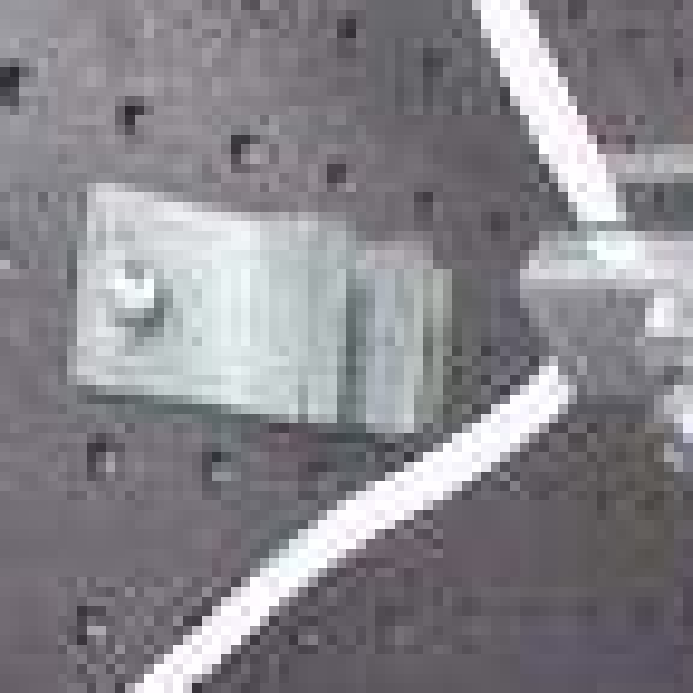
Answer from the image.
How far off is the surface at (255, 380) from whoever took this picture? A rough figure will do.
20 centimetres

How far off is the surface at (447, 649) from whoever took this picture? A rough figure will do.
24 centimetres

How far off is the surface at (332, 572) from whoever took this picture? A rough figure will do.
22 centimetres

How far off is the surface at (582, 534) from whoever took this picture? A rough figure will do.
27 centimetres

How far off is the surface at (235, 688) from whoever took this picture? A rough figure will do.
21 centimetres

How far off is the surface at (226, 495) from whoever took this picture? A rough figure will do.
21 centimetres

